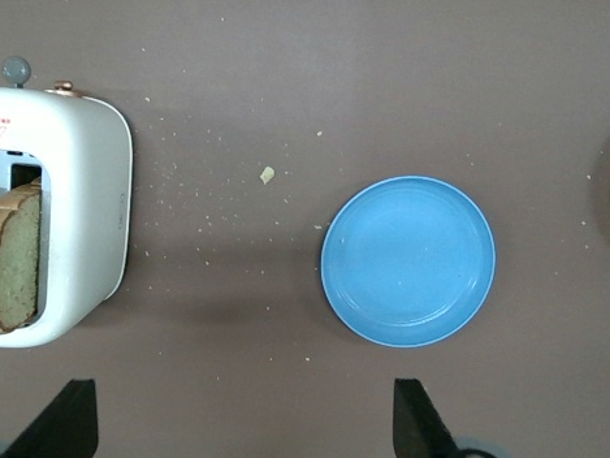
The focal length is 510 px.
Q1. Does the blue plate located at <409, 258> have to shift right or left so it's in the horizontal middle of the photo?
A1. Left

Q2. Is the measured width of the blue plate located at <409, 258> above 10 inches?
A2. No

